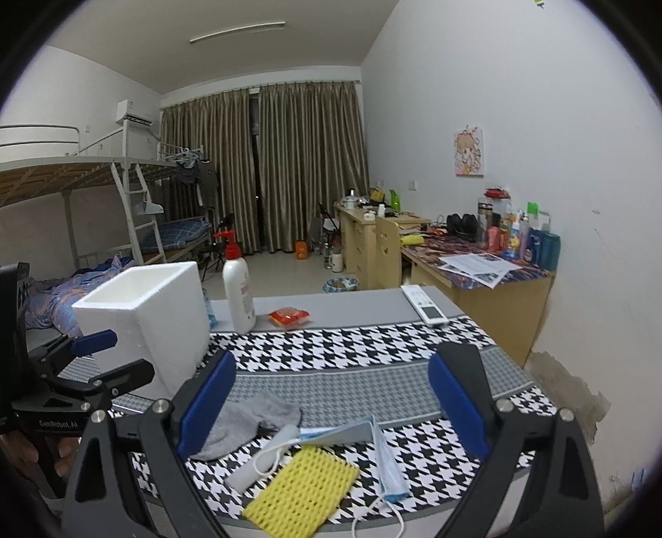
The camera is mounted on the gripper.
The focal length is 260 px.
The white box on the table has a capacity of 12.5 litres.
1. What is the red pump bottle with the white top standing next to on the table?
The bottle is actually white with a red pump top, and it stands next to a white foam box.
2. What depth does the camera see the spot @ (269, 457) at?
That's 22.0 centimeters.
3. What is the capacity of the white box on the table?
12.5 litres
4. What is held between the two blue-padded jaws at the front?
Nothing
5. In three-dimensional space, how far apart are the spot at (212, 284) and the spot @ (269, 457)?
roughly 288.6 centimeters
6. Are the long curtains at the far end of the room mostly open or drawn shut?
Mostly drawn shut
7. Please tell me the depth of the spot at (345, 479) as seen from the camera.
The depth is 19.4 centimeters.
